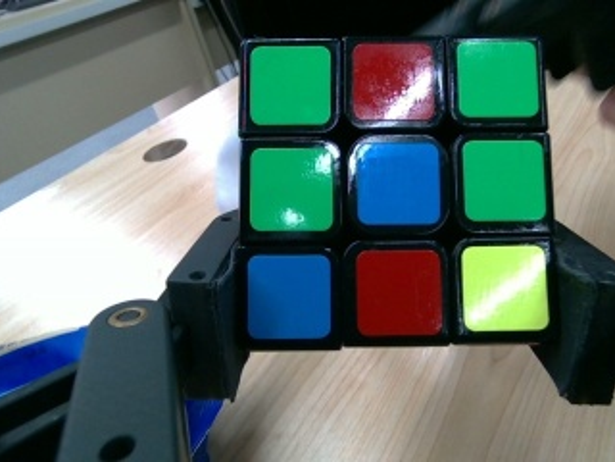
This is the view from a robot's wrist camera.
the surface at [348, 432] observed depth: 17.8 centimeters
Distance (the surface at [293, 226], the surface at [70, 228]): 36.2 centimeters
nearest pick (the surface at [423, 226], the surface at [237, 22]): the surface at [423, 226]
estimated depth of the surface at [293, 226]: 7.9 centimeters
less depth (the surface at [70, 228] vs the surface at [227, 272]): the surface at [227, 272]
the surface at [381, 410] z-depth: 18.2 centimeters
